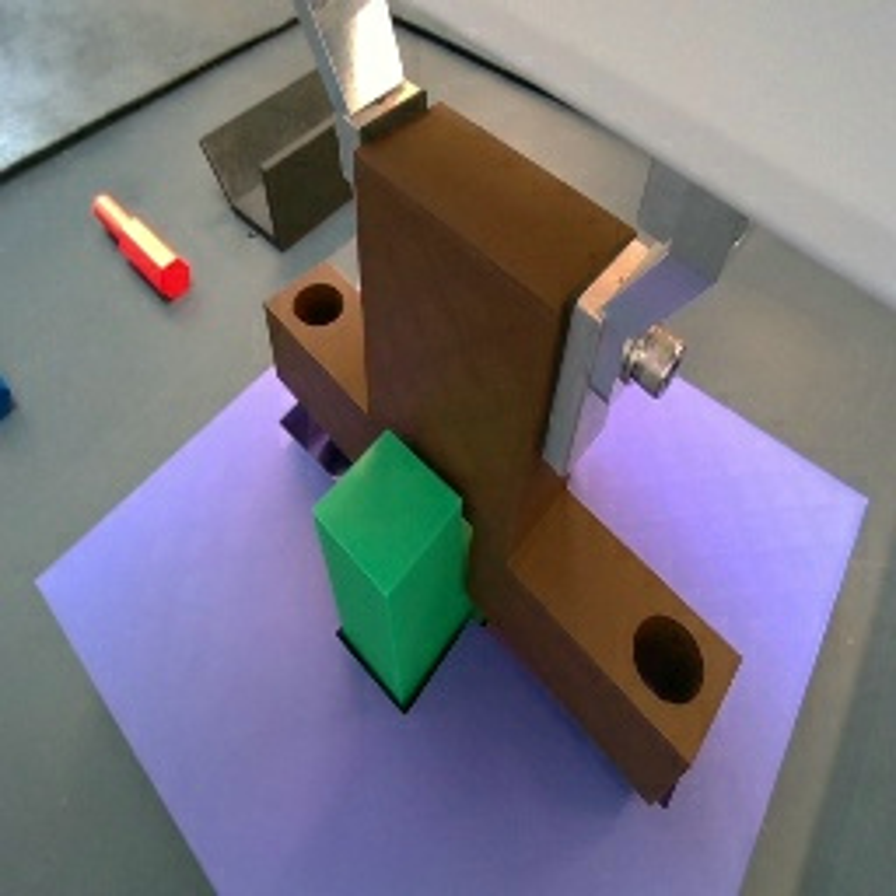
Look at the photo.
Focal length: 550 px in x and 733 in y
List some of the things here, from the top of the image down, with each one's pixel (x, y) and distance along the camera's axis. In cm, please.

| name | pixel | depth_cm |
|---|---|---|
| red plastic peg | [166, 271] | 35.4 |
| green block | [393, 537] | 14.7 |
| purple square sheet | [197, 610] | 19.7 |

